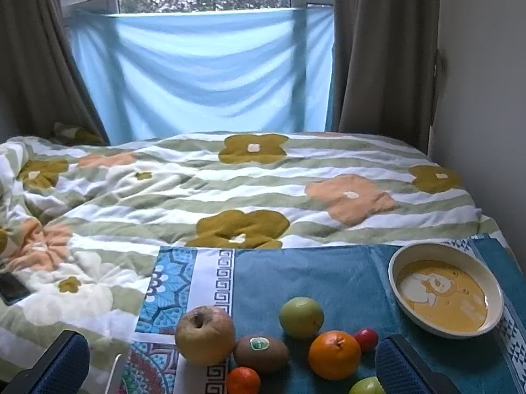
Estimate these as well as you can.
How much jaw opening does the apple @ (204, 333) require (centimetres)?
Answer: 6.9 centimetres
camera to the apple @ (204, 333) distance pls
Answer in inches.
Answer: 14.2 inches
